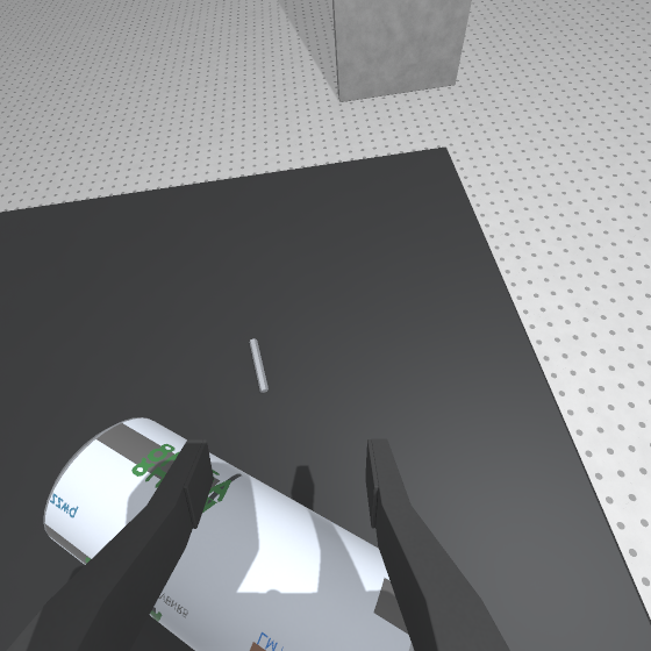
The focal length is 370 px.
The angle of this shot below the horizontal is 59 deg.
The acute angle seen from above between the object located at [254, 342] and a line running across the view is 73 deg.
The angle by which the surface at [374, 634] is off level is 17 deg.
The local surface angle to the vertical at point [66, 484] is 79 deg.
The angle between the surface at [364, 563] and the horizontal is 52 deg.
